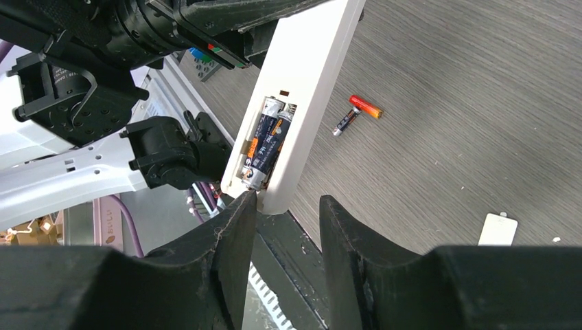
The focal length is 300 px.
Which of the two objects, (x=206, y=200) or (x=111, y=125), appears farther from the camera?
(x=206, y=200)

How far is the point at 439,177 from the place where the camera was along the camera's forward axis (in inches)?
11.95

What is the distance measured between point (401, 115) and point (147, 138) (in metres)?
0.307

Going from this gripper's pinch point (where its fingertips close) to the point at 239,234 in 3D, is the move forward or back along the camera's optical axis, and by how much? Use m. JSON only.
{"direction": "back", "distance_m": 0.048}

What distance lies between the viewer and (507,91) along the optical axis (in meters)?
0.273

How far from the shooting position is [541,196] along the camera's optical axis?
256 mm

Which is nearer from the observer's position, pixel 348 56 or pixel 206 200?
pixel 348 56

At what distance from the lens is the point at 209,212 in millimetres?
505

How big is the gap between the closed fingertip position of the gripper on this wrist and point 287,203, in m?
0.005

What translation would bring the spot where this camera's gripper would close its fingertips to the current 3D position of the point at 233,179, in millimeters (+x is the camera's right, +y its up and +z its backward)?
(-29, 10, -11)

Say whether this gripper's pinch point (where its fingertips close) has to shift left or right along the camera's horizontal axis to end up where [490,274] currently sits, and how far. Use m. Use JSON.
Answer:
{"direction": "right", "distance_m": 0.025}

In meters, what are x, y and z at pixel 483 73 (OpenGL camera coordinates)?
(0.185, 0.089, -0.285)

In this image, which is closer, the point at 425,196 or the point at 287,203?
the point at 287,203

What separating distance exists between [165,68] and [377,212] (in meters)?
0.508

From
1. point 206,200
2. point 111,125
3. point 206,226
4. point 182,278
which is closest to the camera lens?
point 182,278

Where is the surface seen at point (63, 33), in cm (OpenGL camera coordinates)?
(-15.3, 8.8, -19.6)

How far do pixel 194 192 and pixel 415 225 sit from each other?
375 mm

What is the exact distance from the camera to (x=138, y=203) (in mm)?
640

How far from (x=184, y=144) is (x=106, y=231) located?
416 mm

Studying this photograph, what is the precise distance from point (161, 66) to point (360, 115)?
0.727 feet

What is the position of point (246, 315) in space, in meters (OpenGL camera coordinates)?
(-0.069, -0.224, -0.444)

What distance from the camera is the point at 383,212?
336 millimetres

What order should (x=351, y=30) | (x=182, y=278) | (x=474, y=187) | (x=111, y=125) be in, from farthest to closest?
(x=474, y=187) > (x=111, y=125) > (x=351, y=30) > (x=182, y=278)

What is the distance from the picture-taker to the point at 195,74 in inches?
21.44

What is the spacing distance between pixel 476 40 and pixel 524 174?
136 millimetres

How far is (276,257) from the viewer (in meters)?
0.417

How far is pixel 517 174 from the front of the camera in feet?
0.875
